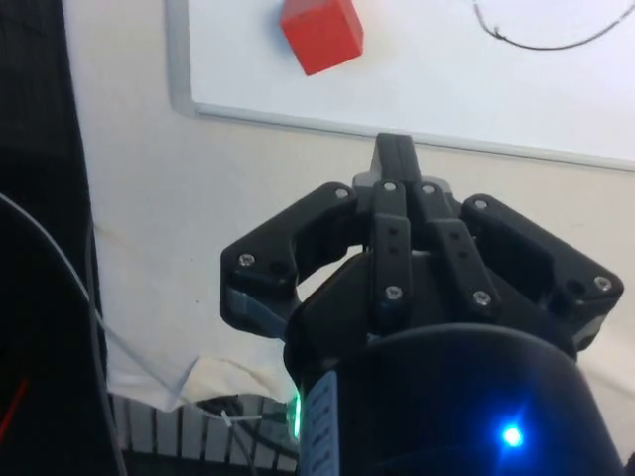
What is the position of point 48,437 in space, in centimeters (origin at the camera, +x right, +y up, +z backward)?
(-46.8, -32.6, -105.0)

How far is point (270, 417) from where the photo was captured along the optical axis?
93.3cm

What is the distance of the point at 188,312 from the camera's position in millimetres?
774

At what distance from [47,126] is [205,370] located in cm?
73.0

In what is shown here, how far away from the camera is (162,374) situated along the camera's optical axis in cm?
85.8

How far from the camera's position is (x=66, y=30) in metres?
0.535

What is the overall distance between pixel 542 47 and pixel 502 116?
70 millimetres

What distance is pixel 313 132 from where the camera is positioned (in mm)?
582

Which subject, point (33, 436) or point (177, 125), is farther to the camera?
point (33, 436)

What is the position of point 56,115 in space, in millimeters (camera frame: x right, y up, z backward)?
(-546, 276, -1262)

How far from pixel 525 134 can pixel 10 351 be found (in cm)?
95.3

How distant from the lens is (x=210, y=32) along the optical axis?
0.522 meters

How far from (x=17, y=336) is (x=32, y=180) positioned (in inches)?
15.20

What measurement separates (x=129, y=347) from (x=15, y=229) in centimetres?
48.1

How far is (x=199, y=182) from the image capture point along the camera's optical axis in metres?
0.637

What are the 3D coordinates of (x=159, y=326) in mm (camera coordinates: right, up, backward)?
(-210, -102, -794)

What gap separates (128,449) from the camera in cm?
101.1

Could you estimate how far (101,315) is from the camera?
2.607 ft

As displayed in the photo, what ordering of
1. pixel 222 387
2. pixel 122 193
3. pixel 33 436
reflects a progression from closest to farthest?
pixel 122 193, pixel 222 387, pixel 33 436

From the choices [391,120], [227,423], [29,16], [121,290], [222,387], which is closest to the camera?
[391,120]

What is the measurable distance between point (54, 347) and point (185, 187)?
61.2cm

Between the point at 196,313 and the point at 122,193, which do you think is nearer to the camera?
the point at 122,193

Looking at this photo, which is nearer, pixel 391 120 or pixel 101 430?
pixel 391 120
